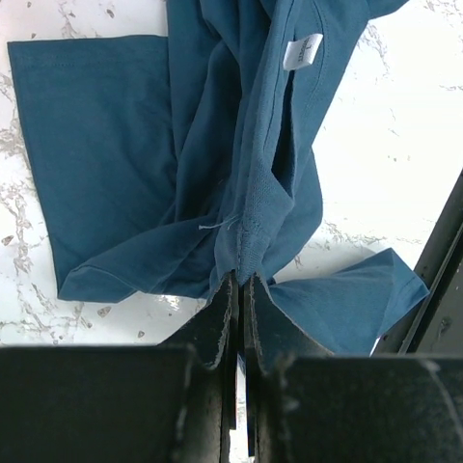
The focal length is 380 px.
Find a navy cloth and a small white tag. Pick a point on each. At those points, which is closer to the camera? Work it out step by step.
Navy cloth: pixel (171, 156), depth ≈ 29.0 cm
Small white tag: pixel (300, 55), depth ≈ 21.0 cm
Comparison: 21.0 < 29.0
Closer to the camera: small white tag
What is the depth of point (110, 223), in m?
0.29
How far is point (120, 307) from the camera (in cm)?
29.6
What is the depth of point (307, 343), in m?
0.08
